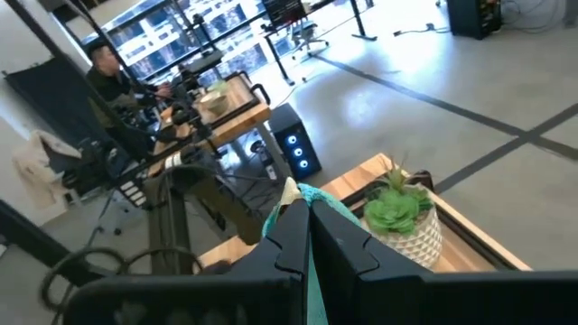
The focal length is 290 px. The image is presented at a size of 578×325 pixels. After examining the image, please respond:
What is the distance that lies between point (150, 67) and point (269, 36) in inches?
68.27

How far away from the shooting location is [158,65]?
12.454 ft

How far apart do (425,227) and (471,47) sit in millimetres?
3250

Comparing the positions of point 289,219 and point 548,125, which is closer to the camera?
point 289,219

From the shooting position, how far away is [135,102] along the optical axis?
2558 millimetres

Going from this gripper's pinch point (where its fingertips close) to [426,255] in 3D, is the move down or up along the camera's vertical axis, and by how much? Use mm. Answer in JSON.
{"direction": "down", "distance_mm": 162}

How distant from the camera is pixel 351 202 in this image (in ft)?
2.603

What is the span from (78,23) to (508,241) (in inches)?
163.62

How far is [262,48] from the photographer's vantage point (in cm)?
438.4

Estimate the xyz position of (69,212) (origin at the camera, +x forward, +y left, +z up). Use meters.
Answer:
(4.117, 3.091, -0.724)

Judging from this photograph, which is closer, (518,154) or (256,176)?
(518,154)

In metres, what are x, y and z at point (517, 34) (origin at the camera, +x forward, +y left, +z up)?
(2.809, -2.228, 1.225)

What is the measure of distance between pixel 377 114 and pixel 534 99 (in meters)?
1.159

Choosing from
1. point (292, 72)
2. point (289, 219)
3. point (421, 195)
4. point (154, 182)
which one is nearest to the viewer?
point (289, 219)

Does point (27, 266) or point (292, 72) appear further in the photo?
point (292, 72)

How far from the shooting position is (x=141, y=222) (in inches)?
118.98

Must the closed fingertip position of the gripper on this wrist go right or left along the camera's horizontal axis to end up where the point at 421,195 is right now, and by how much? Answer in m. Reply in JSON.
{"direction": "right", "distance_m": 0.241}

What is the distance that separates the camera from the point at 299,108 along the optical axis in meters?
3.709

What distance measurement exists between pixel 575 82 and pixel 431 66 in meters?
1.239

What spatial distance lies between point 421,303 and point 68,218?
16.411 feet

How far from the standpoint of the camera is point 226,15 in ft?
13.026

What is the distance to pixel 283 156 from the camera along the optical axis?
2.047m

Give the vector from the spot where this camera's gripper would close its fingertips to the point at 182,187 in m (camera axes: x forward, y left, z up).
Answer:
(0.337, 0.170, -0.021)

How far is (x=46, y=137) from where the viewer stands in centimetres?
274.9

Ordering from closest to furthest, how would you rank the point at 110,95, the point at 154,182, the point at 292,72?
the point at 154,182, the point at 110,95, the point at 292,72

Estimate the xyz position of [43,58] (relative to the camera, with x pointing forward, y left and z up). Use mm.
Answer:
(3328, 2789, 1182)

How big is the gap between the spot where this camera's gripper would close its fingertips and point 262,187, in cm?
222.3
